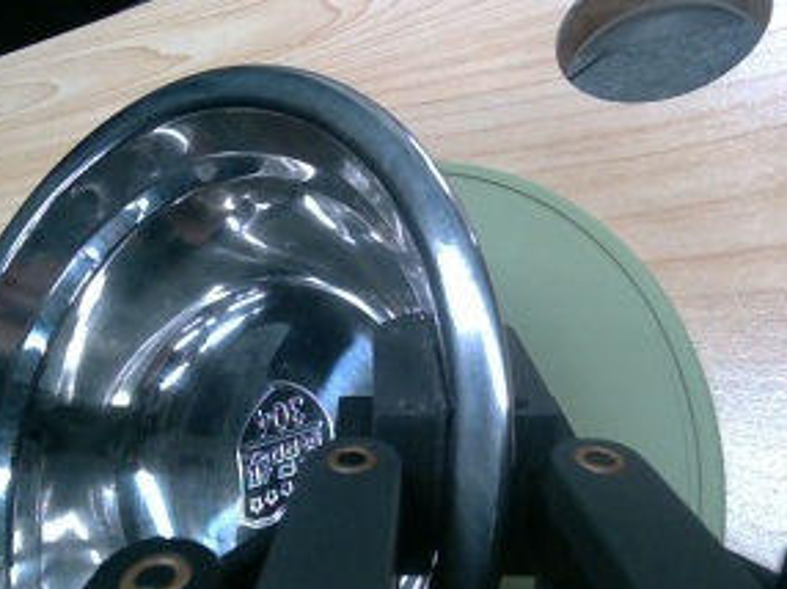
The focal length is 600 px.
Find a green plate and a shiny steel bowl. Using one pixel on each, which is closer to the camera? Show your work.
Green plate: pixel (587, 309), depth ~ 12.7 cm
Shiny steel bowl: pixel (53, 447), depth ~ 17.3 cm
Comparison: 12.7 < 17.3
Closer: green plate
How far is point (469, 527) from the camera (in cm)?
7.5
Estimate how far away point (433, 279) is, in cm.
8.7
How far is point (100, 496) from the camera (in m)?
0.173
